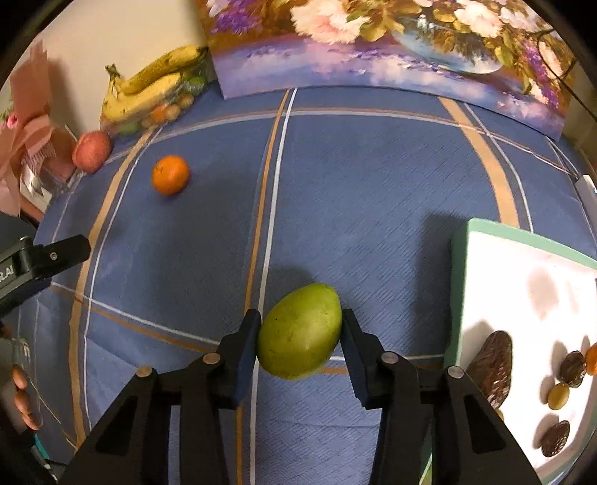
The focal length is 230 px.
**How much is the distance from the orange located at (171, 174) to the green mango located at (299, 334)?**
They're about 17.6 cm apart.

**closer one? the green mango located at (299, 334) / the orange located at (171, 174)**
The nearer one is the green mango.

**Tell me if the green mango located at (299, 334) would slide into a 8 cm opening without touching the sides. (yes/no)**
yes

